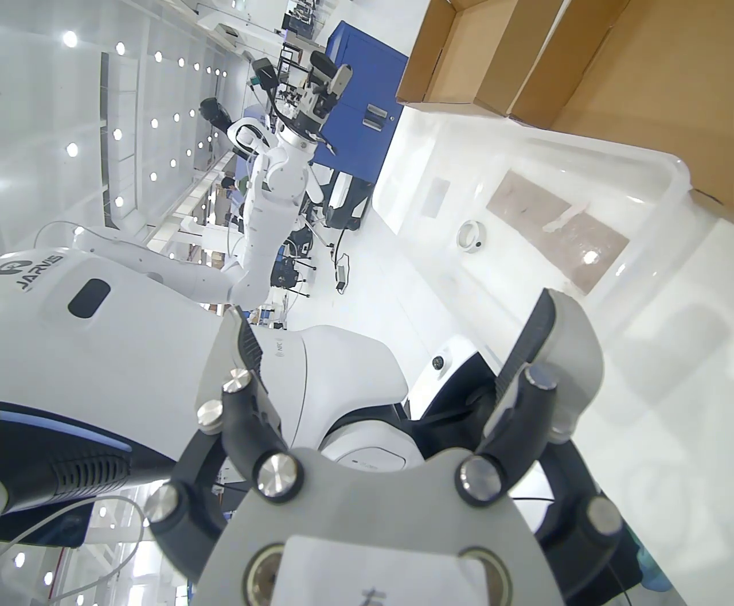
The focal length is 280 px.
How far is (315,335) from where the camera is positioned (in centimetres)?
47.1

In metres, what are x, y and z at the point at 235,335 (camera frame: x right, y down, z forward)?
(-0.051, 0.017, 0.097)

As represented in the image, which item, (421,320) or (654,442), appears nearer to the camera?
(654,442)

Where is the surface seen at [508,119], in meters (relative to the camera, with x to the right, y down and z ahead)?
(0.193, -0.249, 0.396)

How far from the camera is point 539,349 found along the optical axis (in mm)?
83

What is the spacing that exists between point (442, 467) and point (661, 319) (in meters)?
0.272

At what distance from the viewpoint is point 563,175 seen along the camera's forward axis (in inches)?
12.26

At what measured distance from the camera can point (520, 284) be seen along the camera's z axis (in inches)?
13.44

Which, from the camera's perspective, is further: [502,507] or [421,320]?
[421,320]

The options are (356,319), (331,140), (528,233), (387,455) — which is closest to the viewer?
(528,233)

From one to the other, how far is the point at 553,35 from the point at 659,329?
0.305 meters

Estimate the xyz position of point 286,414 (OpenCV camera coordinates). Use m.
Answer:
(-0.124, 0.174, 0.374)

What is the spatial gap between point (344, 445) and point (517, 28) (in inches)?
24.26

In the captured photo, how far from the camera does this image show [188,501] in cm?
6.2

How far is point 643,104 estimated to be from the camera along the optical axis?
24.4 cm

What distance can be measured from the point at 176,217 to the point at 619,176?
658.6cm

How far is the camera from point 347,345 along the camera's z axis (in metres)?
0.471

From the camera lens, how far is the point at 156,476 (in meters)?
0.295

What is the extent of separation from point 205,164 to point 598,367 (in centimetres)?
757.2

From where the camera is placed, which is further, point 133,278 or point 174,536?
point 133,278

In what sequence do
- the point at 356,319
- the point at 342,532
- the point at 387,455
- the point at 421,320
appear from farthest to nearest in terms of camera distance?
the point at 356,319, the point at 421,320, the point at 387,455, the point at 342,532

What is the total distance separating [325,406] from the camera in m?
0.393

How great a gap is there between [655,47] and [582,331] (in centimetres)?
35.4
